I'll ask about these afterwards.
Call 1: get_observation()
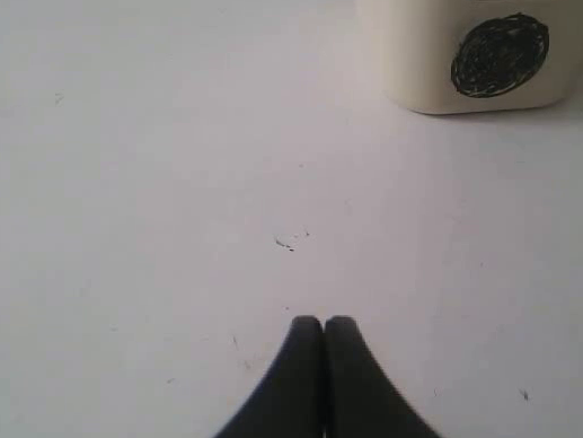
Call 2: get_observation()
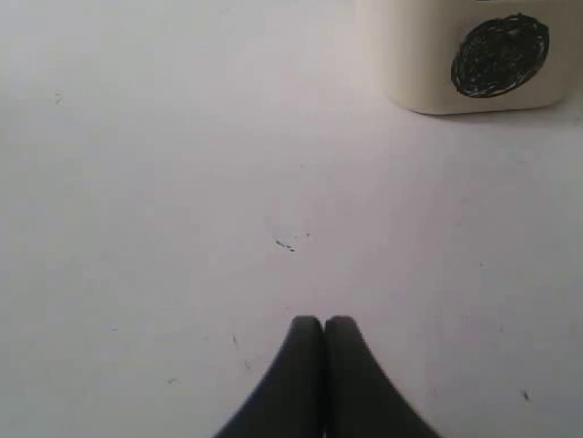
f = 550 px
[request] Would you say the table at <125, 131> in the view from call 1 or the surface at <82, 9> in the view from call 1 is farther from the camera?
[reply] The surface at <82, 9> in the view from call 1
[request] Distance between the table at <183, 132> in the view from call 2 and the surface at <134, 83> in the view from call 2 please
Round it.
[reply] Approximately 0.09 meters
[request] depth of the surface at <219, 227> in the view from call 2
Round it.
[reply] Approximately 0.35 meters
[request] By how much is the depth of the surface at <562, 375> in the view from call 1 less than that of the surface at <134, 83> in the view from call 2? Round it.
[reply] 0.22 meters
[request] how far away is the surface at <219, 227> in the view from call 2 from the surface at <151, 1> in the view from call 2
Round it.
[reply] Approximately 0.37 meters
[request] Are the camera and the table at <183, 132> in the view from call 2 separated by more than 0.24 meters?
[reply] Yep
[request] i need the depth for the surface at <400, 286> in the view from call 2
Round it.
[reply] Approximately 0.31 meters
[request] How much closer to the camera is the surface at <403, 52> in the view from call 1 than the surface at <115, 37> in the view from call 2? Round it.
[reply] 0.15 meters
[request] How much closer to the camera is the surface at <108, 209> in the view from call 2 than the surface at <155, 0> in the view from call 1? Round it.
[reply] 0.25 meters
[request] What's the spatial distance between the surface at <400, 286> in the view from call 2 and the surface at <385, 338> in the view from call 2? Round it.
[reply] Approximately 0.04 meters
